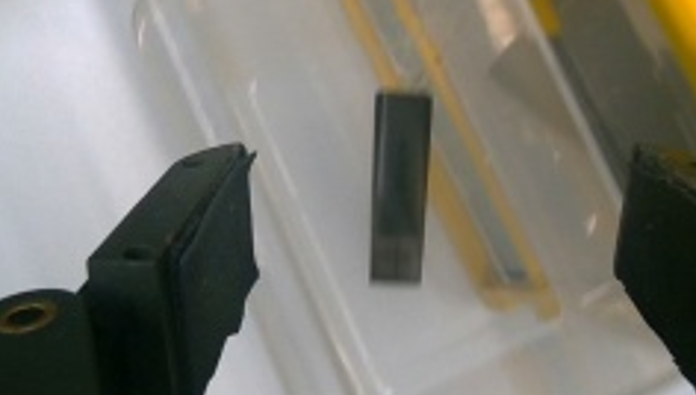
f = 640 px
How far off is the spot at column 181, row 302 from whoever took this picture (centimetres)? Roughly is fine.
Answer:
About 8 centimetres.
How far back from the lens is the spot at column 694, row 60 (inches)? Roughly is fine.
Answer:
About 5 inches.
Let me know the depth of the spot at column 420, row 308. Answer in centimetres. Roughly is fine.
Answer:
About 42 centimetres.
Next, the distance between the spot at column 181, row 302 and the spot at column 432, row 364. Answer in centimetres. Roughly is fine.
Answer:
About 36 centimetres.
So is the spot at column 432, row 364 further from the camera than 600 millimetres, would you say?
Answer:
No.
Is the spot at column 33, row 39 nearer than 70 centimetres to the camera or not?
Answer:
Yes.
